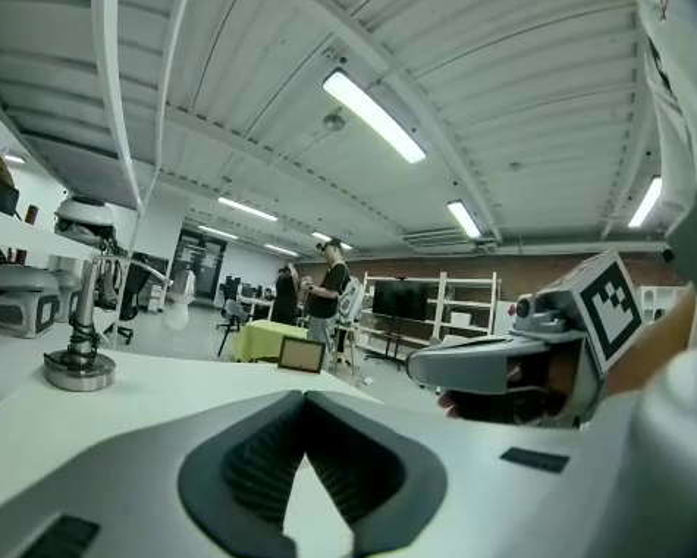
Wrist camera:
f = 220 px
From where this photo was taken, how far away is the point at (192, 110)?

approx. 1.78m

Farther one, the point at (502, 291) or the point at (319, 93)?

the point at (502, 291)

what's the gap in depth from the point at (470, 267) to the point at (367, 244)

approx. 0.74m

In this photo, does the point at (304, 141) lie less than 4m from the point the shot was taken from? Yes or no?

yes

Is it more than 6.7m from the camera to the point at (423, 322)? Yes or no?

no

Now find how far the point at (304, 141) is from the point at (192, 110).

approx. 1.41m

